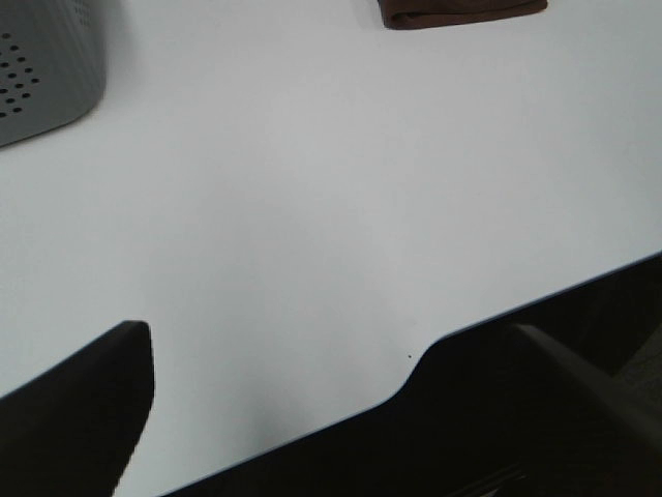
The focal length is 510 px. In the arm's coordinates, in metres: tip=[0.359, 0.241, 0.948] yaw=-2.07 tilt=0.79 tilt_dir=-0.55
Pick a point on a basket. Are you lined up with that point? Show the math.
Basket: pixel (46, 74)
Going straight down, the gripper lands at: (304, 420)
Offset right in the image ≈ -0.182 m
Offset up in the image ≈ 0.216 m
Image right, in the arm's axes = (cos(yaw), sin(yaw)) = (cos(-2.07), sin(-2.07)) = (-0.479, -0.878)
Image up, in the arm's axes = (-sin(yaw), cos(yaw)) = (0.878, -0.479)
Move = offset right × image right + offset up × image up = -0.182 × (-0.479, -0.878) + 0.216 × (0.878, -0.479) = (0.277, 0.056) m
Target = tip + move = (0.359, 0.241) + (0.277, 0.056) = (0.636, 0.297) m
Distance to move = √(0.277² + 0.056²) = 0.283 m
Lined up (within 0.02 m)? 0.283 ≥ 0.02, so no
